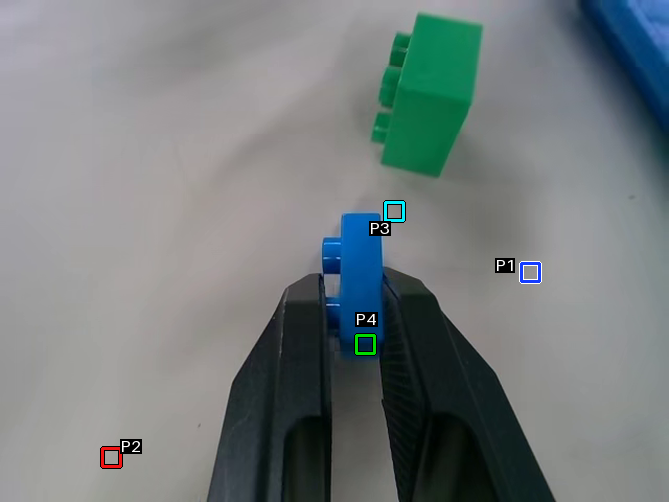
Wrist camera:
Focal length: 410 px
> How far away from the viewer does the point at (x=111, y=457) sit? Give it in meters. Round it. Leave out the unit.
0.09
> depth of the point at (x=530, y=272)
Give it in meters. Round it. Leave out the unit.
0.12
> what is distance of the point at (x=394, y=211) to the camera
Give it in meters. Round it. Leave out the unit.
0.13
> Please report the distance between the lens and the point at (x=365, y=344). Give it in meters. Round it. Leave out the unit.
0.08
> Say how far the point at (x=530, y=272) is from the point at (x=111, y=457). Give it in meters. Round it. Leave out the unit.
0.12
